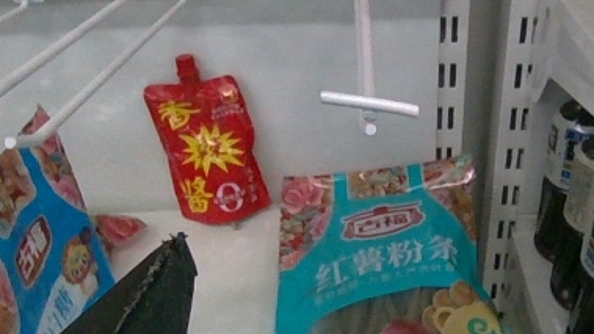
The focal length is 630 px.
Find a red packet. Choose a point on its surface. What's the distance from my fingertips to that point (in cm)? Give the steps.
Where the fingertips would meet: pixel (447, 264), depth ≈ 10.0 cm
Red packet: pixel (199, 115), depth ≈ 60.2 cm
Forward = object depth - fingertip depth = 60.2 - 10.0 = 50.2 cm
Right of the fingertips ≈ -19.3 cm
Down from the fingertips ≈ -2.9 cm
Distance = √(forward² + right² + down²) = √(50.2² + (-19.3)² + (-2.9)²) = 53.9 cm
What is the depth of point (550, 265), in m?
0.68
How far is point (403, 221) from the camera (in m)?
0.58
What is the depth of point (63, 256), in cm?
40.4
